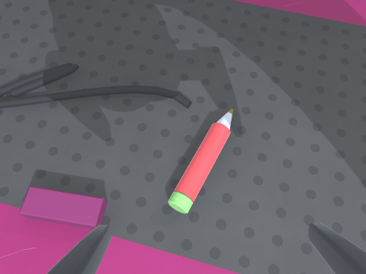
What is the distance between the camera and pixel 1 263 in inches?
7.81

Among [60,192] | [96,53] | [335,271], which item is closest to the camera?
[335,271]

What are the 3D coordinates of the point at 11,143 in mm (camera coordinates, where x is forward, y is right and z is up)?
(238, -130, -5)

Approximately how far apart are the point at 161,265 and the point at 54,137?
0.12m

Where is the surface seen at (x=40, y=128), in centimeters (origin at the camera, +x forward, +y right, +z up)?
(24.4, -11.1, 0.6)

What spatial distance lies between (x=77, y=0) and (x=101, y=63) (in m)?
0.09

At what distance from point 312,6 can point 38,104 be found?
0.28m

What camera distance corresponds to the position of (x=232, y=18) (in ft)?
1.00

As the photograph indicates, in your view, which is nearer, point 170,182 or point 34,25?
point 170,182

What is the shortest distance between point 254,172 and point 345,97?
0.11 metres

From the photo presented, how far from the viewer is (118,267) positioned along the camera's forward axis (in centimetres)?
19.8

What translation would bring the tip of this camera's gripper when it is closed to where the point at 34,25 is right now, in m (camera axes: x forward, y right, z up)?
(0.155, -0.152, 0.148)

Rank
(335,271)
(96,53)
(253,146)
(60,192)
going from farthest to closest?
(96,53) > (253,146) > (60,192) > (335,271)

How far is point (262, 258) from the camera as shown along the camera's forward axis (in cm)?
20.2

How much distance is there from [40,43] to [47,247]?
183 mm

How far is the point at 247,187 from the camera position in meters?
0.22

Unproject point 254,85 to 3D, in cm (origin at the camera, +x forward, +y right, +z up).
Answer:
(26.7, 6.1, 4.4)

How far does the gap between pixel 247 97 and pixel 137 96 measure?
9.2cm

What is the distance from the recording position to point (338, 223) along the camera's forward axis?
213 millimetres

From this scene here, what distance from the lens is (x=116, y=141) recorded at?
9.46 inches

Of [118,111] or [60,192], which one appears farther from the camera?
[118,111]

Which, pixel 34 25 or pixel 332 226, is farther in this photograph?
pixel 34 25

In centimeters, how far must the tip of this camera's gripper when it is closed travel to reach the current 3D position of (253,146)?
11.3

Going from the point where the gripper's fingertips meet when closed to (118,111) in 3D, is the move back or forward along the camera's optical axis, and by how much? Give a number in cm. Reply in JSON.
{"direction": "forward", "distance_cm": 11.2}

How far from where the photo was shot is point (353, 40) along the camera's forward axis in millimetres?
293

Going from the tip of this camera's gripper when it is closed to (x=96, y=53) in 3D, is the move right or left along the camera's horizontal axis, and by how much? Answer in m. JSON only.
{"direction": "left", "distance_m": 0.089}

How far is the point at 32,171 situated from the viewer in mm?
227
